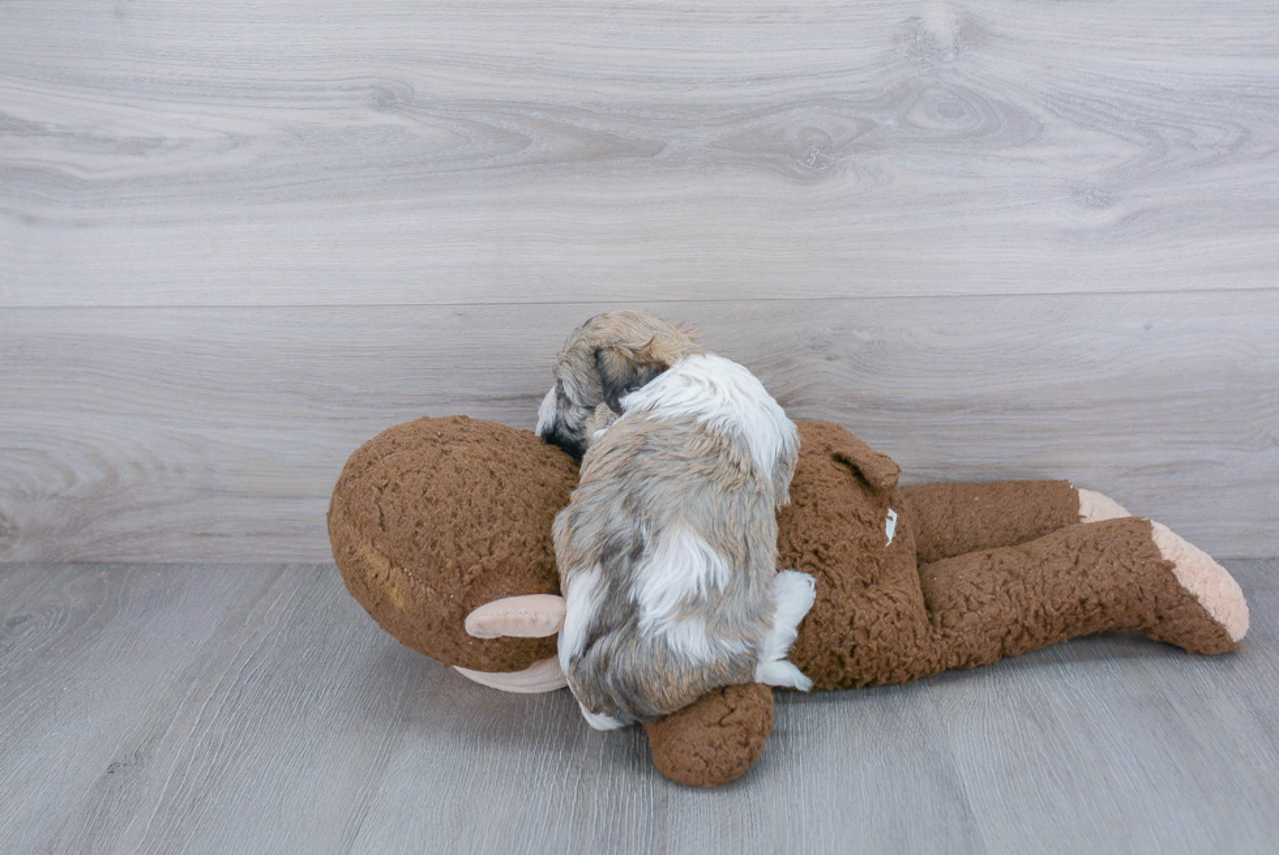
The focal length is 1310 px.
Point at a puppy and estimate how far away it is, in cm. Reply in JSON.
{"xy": [667, 520], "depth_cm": 73.3}
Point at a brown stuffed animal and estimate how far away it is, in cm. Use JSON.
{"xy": [838, 528], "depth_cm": 81.5}
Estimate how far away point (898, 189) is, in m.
0.901
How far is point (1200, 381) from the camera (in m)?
0.934
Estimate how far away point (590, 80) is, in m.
0.890
